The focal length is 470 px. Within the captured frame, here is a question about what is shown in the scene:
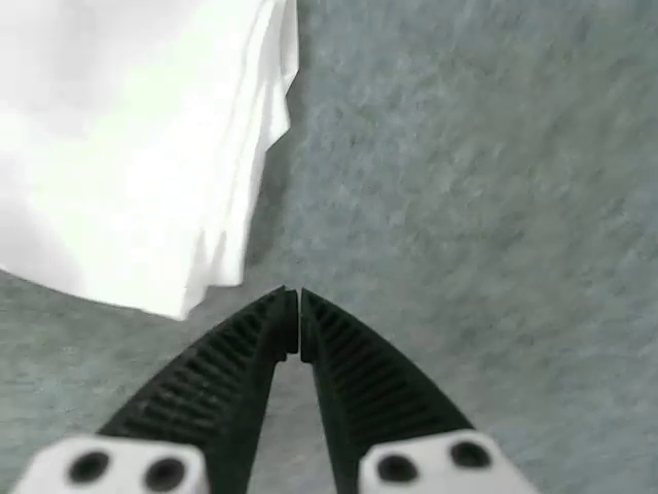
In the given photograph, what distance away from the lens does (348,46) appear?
0.666 ft

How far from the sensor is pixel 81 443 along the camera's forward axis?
76 mm

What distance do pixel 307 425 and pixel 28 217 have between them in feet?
0.597

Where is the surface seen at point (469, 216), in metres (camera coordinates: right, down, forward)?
(0.072, -0.012, 0.231)

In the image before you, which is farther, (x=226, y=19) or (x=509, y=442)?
(x=509, y=442)

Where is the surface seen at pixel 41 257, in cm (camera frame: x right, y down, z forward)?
(-13.0, 0.8, 21.7)

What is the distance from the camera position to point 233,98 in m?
0.195

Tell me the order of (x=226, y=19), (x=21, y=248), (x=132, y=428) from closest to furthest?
(x=132, y=428) < (x=226, y=19) < (x=21, y=248)

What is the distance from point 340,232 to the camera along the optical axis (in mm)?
233

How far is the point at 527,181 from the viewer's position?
225mm

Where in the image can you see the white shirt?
[134,134]

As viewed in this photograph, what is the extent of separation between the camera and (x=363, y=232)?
233mm

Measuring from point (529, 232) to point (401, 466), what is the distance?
187 millimetres

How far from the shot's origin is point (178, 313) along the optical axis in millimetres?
227

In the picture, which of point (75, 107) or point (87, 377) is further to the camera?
point (87, 377)

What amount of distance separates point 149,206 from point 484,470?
183 mm

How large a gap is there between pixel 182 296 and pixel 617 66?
0.226m

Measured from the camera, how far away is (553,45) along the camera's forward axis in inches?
8.10
